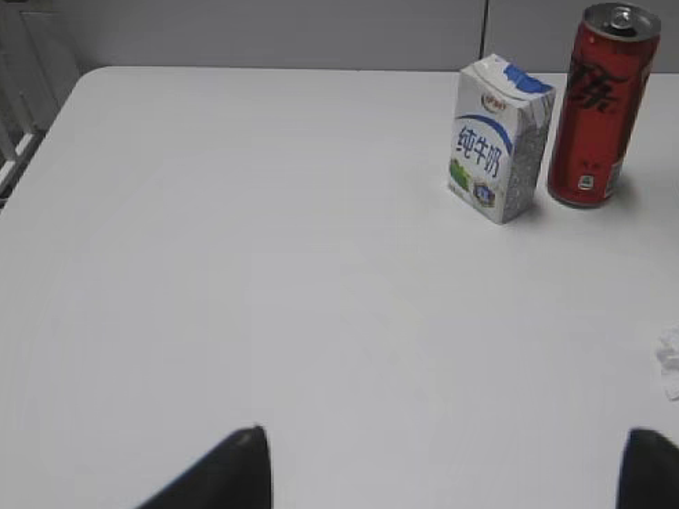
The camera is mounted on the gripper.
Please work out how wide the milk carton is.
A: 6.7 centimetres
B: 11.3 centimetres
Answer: A
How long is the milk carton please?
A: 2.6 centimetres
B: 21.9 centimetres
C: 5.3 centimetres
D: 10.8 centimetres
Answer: D
